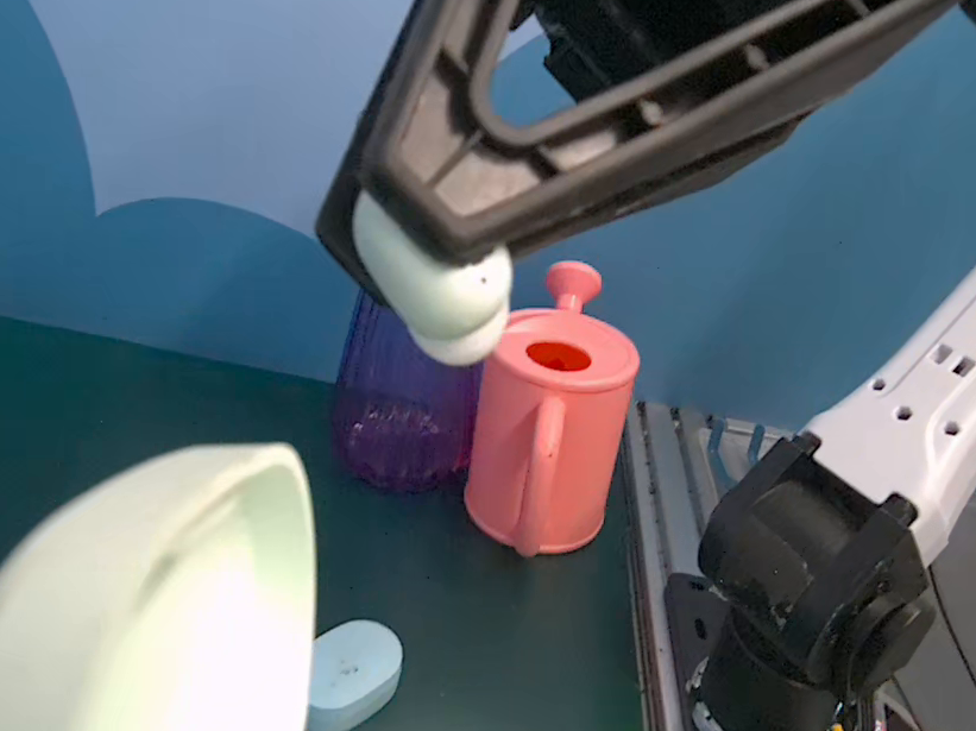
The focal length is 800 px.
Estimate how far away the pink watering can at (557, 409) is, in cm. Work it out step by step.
Actual span ≈ 8.8 cm
Endpoints: (480, 392), (623, 425)
Apparent span = √((623 - 480)² + (425 - 392)²) = 147 px
Distance from the camera = focal length · actual span / apparent span = 800 · 8.8 / 147 = 47.9 cm
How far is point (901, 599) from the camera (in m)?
0.33
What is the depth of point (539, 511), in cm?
49.3
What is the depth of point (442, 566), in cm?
49.7
